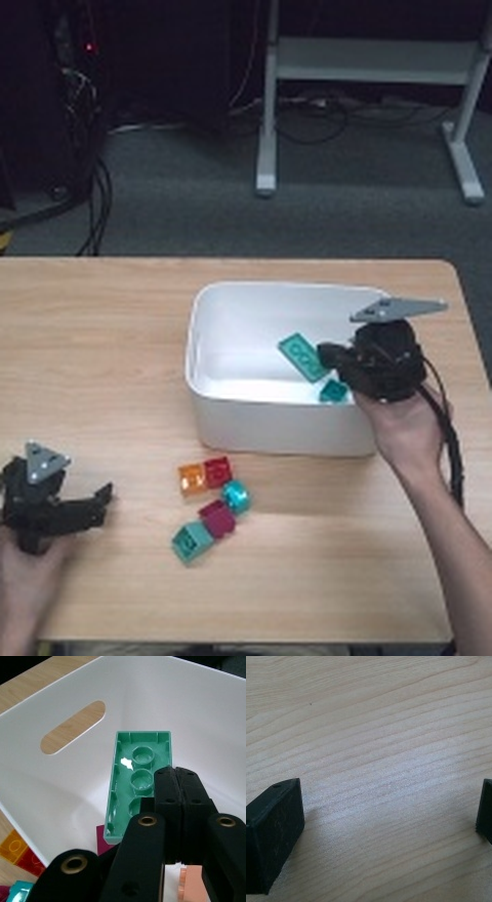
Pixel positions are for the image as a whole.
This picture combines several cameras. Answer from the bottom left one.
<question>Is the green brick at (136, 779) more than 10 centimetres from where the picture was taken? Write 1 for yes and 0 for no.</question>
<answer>1</answer>
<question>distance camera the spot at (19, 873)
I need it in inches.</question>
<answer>Approx. 10.5 inches</answer>
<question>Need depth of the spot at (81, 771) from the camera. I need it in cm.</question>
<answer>Approx. 27.8 centimetres</answer>
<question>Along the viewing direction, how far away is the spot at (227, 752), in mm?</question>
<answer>Approx. 219 millimetres</answer>
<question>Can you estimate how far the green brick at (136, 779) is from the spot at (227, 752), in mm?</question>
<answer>Approx. 131 millimetres</answer>
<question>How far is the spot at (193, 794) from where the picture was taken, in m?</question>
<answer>Approx. 0.083 metres</answer>
